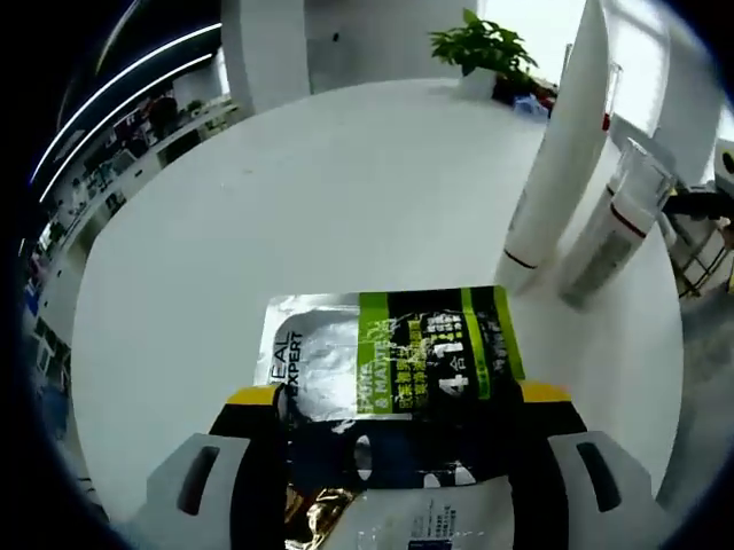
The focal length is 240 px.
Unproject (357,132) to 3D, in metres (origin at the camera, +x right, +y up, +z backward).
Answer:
(-0.056, 0.254, -0.352)

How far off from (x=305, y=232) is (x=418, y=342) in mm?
132

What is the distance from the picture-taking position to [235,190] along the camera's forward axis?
0.840 feet

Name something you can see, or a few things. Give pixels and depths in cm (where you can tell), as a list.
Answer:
- round white counter (287,218): 21.0 cm
- clear cap (642,182)
- red band (626,222)
- green potted plant (484,48)

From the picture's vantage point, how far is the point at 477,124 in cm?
40.1

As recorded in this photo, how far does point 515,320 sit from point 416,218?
4.56 inches

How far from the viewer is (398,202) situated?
0.218 m

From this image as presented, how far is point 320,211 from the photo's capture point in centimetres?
21.3

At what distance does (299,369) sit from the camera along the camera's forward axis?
0.410 feet

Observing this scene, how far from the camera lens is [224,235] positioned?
0.202 m

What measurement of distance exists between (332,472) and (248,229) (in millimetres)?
215

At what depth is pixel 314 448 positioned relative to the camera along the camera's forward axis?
0.317 feet

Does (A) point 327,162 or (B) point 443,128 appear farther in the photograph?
(B) point 443,128

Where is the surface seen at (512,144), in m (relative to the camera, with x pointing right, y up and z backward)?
(0.213, 0.241, -0.338)

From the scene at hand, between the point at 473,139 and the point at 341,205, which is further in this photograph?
the point at 473,139

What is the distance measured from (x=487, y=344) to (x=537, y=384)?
0.046m

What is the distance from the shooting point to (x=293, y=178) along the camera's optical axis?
0.258 meters

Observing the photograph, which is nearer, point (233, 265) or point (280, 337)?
point (280, 337)
